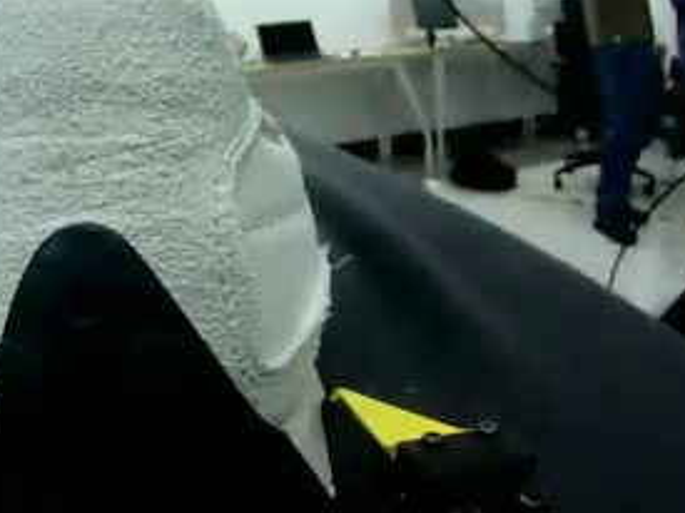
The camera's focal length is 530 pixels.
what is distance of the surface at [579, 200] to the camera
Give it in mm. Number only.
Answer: 2659
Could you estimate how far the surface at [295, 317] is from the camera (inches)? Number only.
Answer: 4.0
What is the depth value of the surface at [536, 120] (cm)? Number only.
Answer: 401.3
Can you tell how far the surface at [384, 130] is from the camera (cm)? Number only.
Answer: 358.5
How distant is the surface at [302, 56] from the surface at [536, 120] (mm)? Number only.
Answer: 2206
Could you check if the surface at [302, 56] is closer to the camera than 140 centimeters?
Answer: No.
